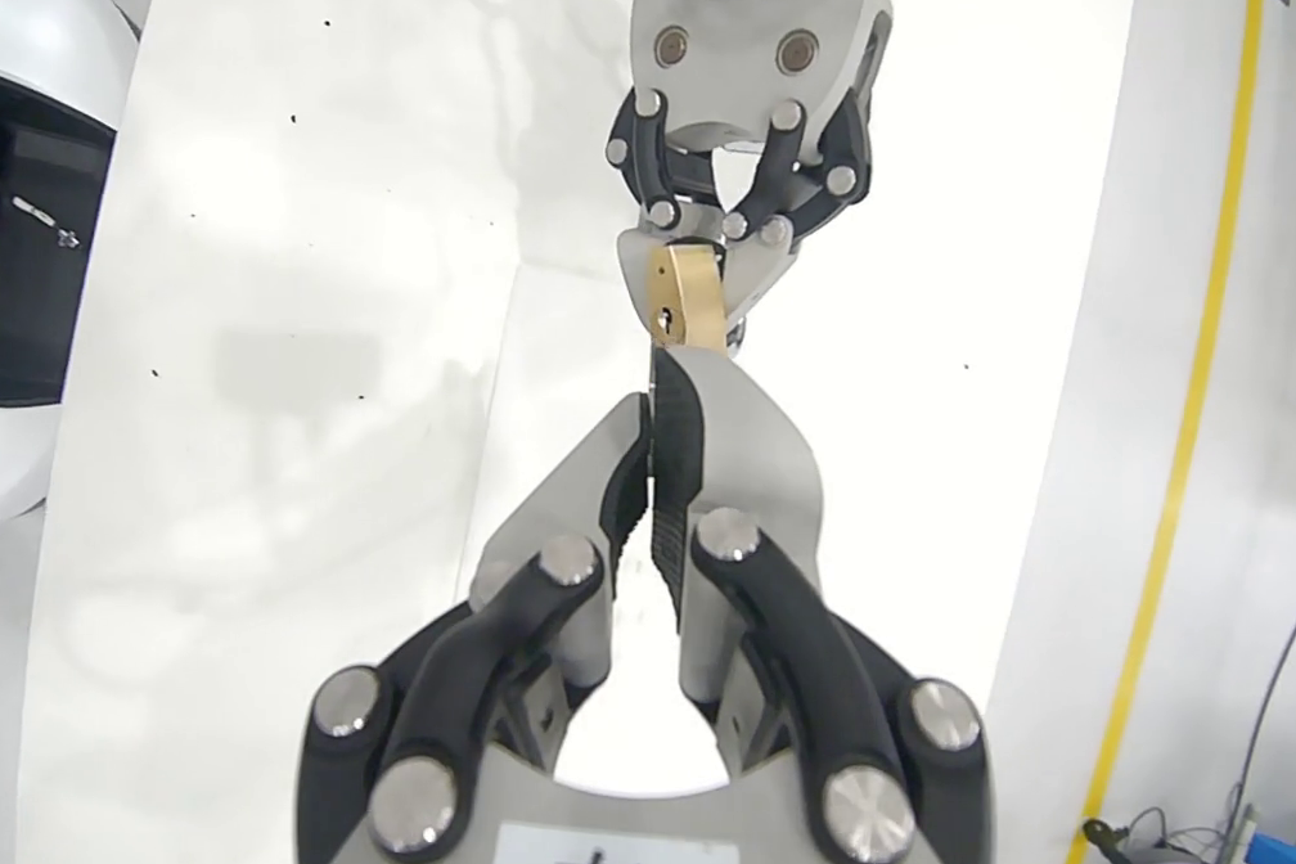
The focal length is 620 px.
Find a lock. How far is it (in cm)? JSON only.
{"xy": [689, 297], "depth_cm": 17.8}
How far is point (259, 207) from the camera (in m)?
0.284
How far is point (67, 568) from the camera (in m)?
0.268
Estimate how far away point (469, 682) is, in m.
0.067
